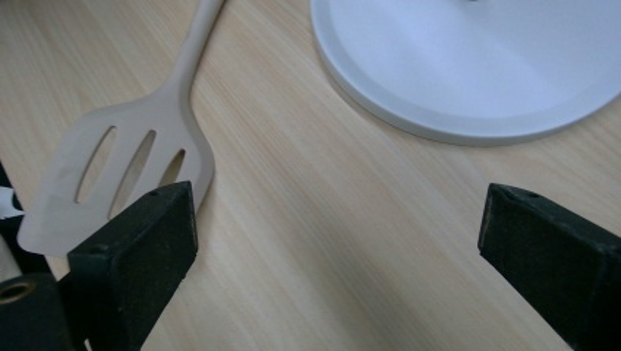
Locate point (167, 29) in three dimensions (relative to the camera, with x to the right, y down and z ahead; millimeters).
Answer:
(-104, -106, 231)

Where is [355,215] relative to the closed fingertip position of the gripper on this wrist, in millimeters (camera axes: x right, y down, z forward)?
(17, 16, 67)

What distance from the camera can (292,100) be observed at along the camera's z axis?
204mm

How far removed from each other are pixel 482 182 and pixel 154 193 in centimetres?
16.6

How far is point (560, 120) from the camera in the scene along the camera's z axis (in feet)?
0.565

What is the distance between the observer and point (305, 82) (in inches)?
8.14

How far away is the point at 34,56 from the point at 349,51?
0.772 ft

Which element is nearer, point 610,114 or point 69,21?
point 610,114

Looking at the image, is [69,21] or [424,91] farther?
[69,21]

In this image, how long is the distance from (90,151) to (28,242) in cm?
5.1

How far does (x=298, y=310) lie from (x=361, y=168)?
86 millimetres

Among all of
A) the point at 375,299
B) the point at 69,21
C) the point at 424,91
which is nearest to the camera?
the point at 375,299

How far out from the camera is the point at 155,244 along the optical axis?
71mm

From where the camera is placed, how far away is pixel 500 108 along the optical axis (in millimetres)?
178

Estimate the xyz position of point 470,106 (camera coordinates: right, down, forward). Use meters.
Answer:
(0.092, -0.039, 0.180)

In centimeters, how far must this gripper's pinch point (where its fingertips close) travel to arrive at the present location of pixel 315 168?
7.8

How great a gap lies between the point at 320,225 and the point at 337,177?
30 mm

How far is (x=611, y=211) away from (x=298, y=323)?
6.90 inches

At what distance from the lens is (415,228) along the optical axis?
17.4 cm

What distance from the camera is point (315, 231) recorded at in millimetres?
179

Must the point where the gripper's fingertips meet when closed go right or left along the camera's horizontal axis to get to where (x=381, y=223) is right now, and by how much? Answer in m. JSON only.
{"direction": "right", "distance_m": 0.031}

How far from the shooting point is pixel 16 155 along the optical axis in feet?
0.704

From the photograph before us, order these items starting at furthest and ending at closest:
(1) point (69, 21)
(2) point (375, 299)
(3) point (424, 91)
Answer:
(1) point (69, 21), (3) point (424, 91), (2) point (375, 299)

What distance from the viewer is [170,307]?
0.174m

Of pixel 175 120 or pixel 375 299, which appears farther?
pixel 175 120

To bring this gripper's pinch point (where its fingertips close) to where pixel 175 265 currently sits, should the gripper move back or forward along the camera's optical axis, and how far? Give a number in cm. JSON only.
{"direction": "back", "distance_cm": 3.3}

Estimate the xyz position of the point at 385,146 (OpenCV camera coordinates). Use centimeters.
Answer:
(4.5, -1.7, 18.9)
